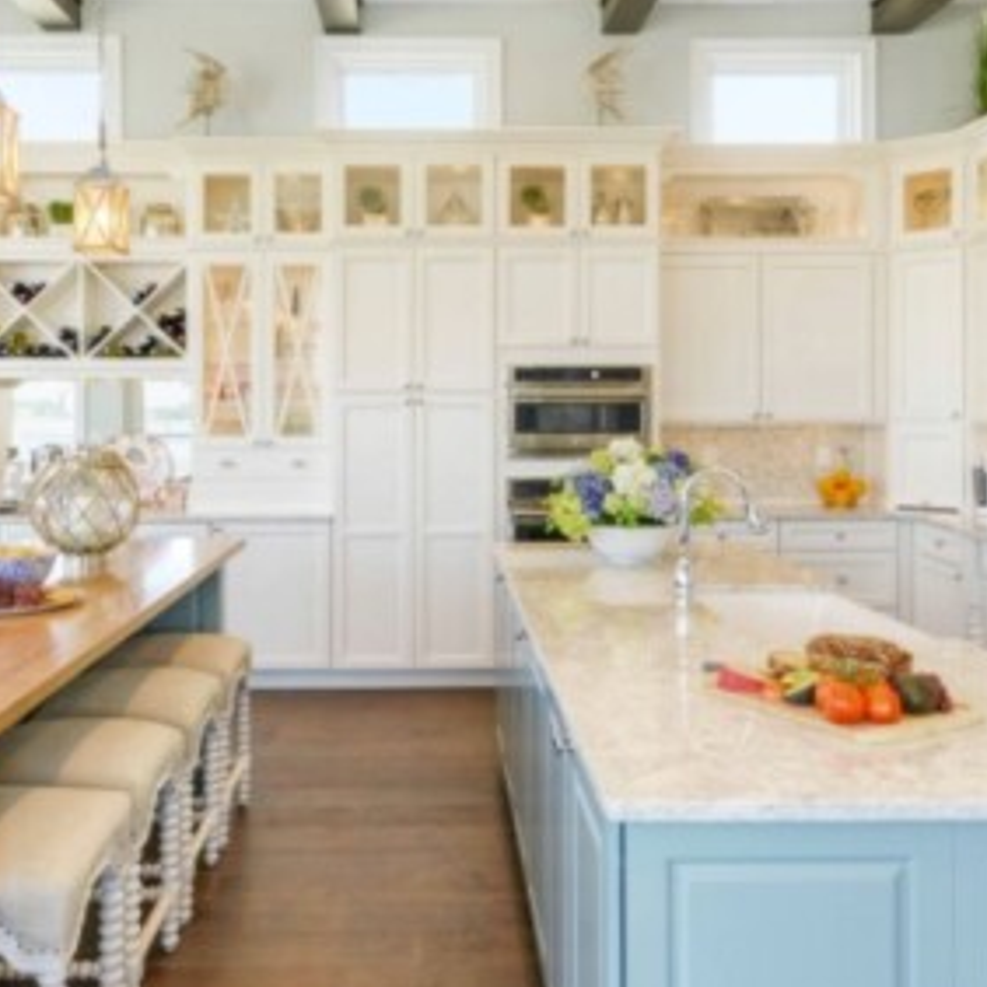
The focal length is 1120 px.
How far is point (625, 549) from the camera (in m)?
3.38
